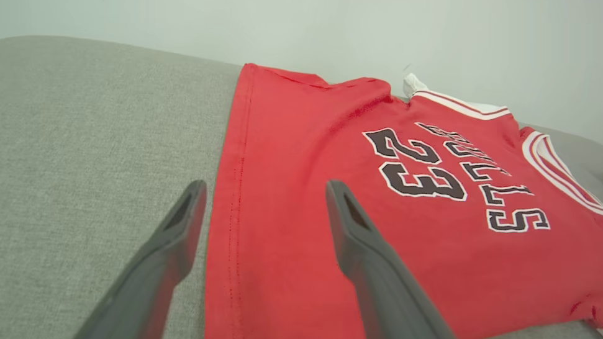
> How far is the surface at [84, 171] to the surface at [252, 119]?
roughly 139 mm
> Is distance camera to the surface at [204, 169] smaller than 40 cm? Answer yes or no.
Yes
